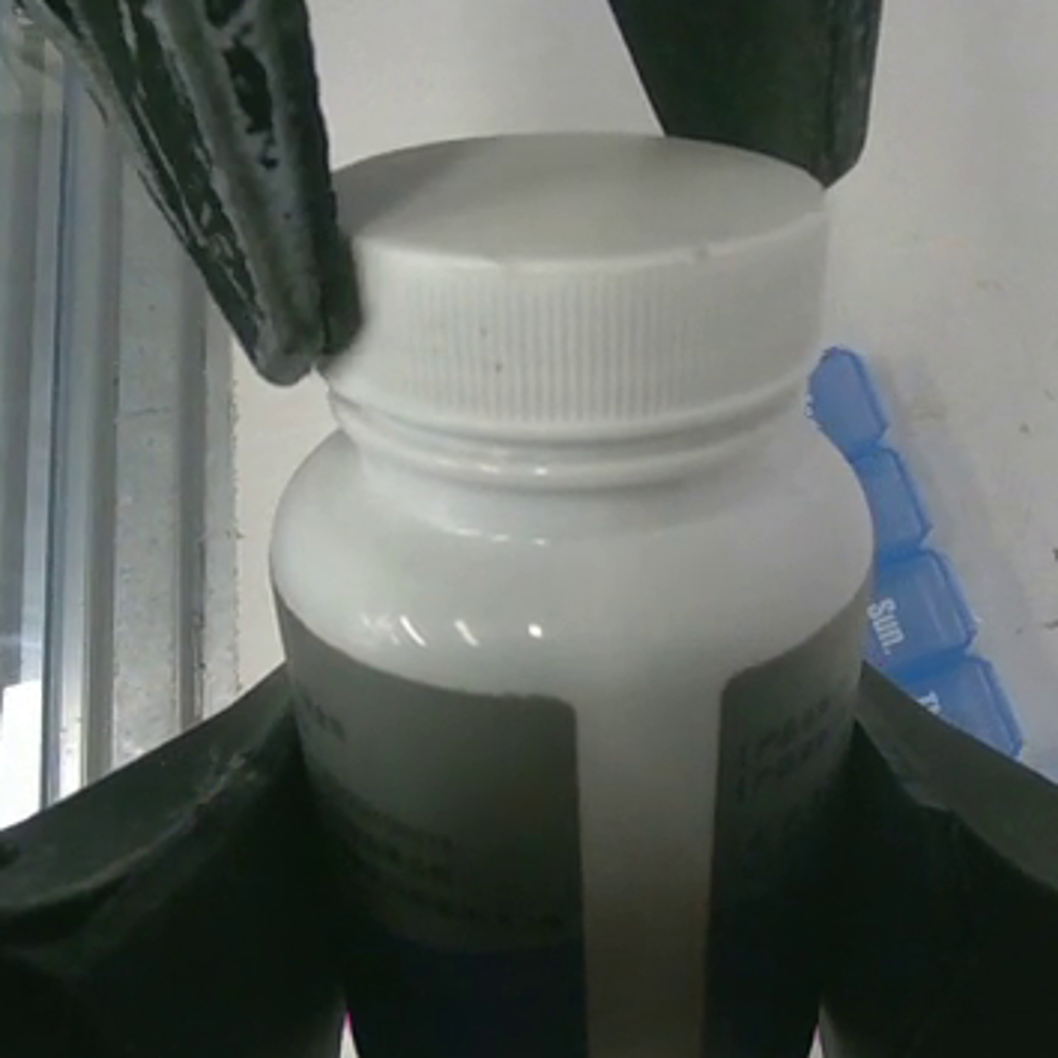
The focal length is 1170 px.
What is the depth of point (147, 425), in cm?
36.2
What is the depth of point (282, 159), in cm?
6.9
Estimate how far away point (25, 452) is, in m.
0.367
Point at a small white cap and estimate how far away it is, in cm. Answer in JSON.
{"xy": [563, 288], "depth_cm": 7.2}
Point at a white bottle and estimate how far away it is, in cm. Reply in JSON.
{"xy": [575, 536], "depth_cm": 7.8}
